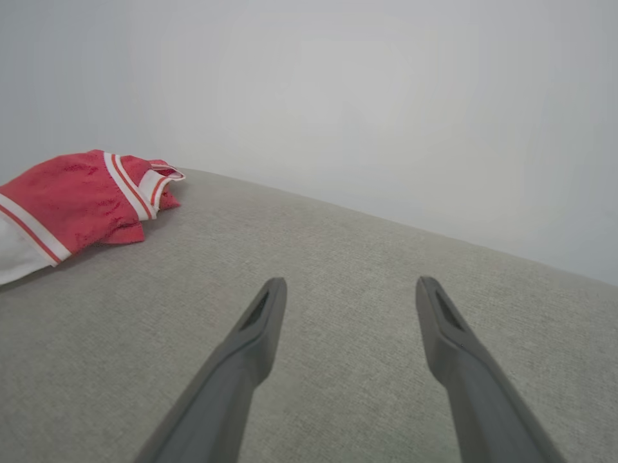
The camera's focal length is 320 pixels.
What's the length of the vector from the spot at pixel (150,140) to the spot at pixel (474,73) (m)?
0.693m
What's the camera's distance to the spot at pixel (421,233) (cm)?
33.7cm
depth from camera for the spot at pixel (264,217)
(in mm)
375mm
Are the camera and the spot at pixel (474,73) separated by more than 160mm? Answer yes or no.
yes
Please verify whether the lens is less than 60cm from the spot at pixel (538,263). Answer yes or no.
yes
